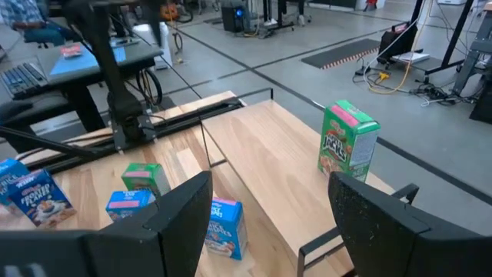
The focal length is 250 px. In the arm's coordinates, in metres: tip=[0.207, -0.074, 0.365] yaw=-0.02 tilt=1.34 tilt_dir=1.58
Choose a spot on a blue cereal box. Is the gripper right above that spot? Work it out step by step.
Blue cereal box: pixel (226, 238)
Where the gripper would land: below the image
Error right in the image ≈ -0.084 m
Error up in the image ≈ 0.184 m
Image right, in the arm's axes = (cos(yaw), sin(yaw)) = (cos(-0.02), sin(-0.02)) = (1.000, -0.020)
Image up, in the arm's axes = (-sin(yaw), cos(yaw)) = (0.020, 1.000)
Move = error right × image right + error up × image up = -0.084 × (1.000, -0.020) + 0.184 × (0.020, 1.000) = (-0.080, 0.186) m
Goal = tip + move = (0.207, -0.074) + (-0.080, 0.186) = (0.127, 0.112) m
Distance to move = √((-0.080)² + 0.186²) = 0.202 m
Lined up (within 0.02 m)? 0.202 ≥ 0.02, so no
